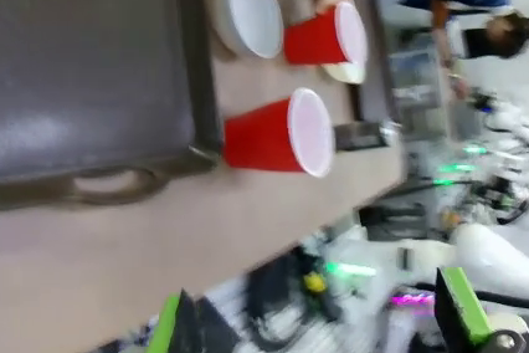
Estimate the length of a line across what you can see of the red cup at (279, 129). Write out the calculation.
True span ≈ 7.7 cm
Edge pixels: (278, 170), (281, 99)
Span in pixels = √((281 - 278)² + (170 - 99)²) = 71 px
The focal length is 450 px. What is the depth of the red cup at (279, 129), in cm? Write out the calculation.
Distance from the camera = focal length · true span / span in pixels = 450 · 7.7 / 71 = 48.8 cm
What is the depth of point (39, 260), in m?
0.29
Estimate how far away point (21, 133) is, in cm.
28.8
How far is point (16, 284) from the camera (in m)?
0.27
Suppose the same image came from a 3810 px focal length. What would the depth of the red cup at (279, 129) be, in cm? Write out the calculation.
Distance from the camera = focal length · true span / span in pixels = 3810 · 7.7 / 71 = 413.2 cm
